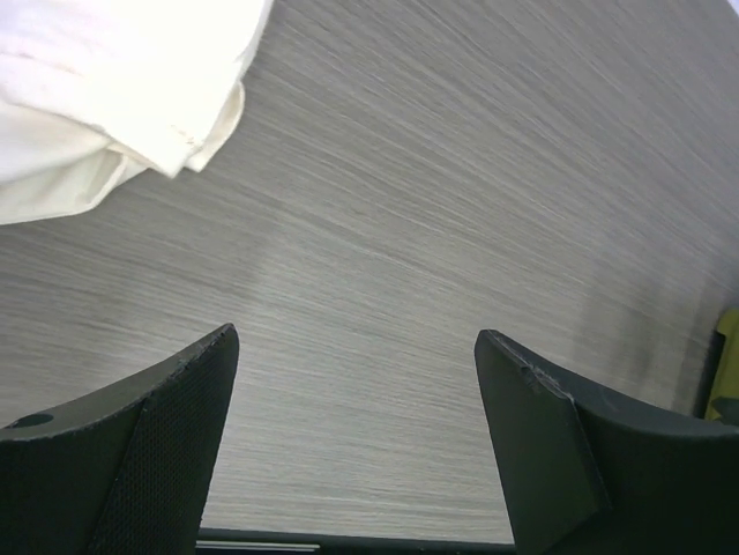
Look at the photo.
Which way must you shift to be aligned with the cream tee at (x=104, y=93): left or right? Answer: left
Distance the end effector must still advance to come level with the cream tee at (x=104, y=93)? (in centimetres) Leave out the unit. Answer: 12.3
